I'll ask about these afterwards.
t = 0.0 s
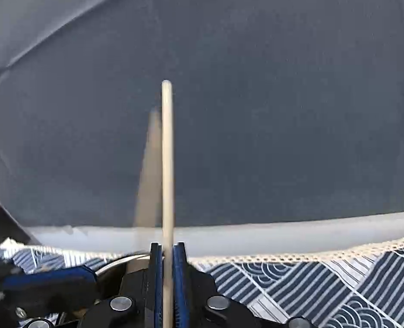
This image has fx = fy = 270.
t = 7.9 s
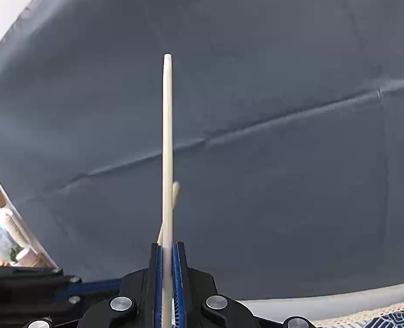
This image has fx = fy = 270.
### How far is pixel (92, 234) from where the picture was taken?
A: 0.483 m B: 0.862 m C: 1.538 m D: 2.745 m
A: 0.483 m

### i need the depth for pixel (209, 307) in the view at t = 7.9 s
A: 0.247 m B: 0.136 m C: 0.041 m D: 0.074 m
D: 0.074 m

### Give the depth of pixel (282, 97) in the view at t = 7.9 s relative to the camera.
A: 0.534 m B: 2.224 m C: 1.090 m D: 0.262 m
D: 0.262 m

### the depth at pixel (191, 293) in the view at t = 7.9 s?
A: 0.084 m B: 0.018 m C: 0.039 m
A: 0.084 m

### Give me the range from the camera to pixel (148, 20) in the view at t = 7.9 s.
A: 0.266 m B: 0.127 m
A: 0.266 m

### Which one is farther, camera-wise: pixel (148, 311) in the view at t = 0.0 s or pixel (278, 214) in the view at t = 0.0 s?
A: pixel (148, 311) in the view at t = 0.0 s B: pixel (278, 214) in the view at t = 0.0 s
B: pixel (278, 214) in the view at t = 0.0 s

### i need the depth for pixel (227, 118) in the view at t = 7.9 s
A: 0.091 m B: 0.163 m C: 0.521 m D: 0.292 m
D: 0.292 m

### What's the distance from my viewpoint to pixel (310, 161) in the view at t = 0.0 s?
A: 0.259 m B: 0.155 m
A: 0.259 m

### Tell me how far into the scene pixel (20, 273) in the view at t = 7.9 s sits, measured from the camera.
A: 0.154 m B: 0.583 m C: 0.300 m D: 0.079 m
A: 0.154 m

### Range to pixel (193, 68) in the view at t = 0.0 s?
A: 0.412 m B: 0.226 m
B: 0.226 m

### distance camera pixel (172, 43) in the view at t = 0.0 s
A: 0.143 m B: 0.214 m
B: 0.214 m

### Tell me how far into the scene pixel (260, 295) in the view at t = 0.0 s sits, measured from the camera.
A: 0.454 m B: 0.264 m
B: 0.264 m

